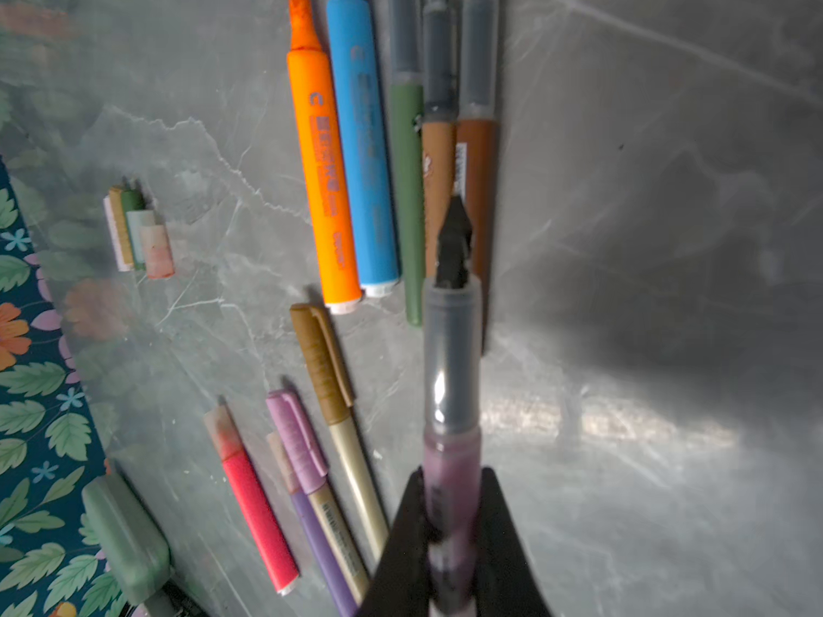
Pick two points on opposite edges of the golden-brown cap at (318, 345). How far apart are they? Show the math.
Actual span ≈ 5.8 cm
Edges: (305, 304), (343, 420)
Span in pixels = √((343 − 305)² + (420 − 304)²) = 122 px
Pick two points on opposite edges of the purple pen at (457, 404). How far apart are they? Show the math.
Actual span ≈ 1.2 cm
Edges: (425, 404), (478, 404)
Span in pixels = 478 − 425 = 53 px
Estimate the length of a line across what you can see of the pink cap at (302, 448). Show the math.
Actual span ≈ 5.7 cm
Edges: (278, 390), (319, 487)
Span in pixels = √((319 − 278)² + (487 − 390)²) = 105 px
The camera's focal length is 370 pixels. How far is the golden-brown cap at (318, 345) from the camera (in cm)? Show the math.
Distance from the camera = focal length × actual span / span in pixels = 370 × 5.8 / 122 = 17.6 cm
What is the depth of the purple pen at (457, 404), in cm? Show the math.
Distance from the camera = focal length × actual span / span in pixels = 370 × 1.2 / 53 = 8.4 cm
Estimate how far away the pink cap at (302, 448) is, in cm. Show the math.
Distance from the camera = focal length × actual span / span in pixels = 370 × 5.7 / 105 = 20.1 cm
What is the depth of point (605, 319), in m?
0.11
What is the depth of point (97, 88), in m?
0.29
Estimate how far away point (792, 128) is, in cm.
8.0
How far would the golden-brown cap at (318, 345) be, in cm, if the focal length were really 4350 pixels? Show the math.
Distance from the camera = focal length × actual span / span in pixels = 4350 × 5.8 / 122 = 206.8 cm
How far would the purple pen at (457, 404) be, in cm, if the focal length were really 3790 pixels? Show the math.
Distance from the camera = focal length × actual span / span in pixels = 3790 × 1.2 / 53 = 85.8 cm
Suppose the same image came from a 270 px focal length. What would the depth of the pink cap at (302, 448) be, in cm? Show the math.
Distance from the camera = focal length × actual span / span in pixels = 270 × 5.7 / 105 = 14.7 cm
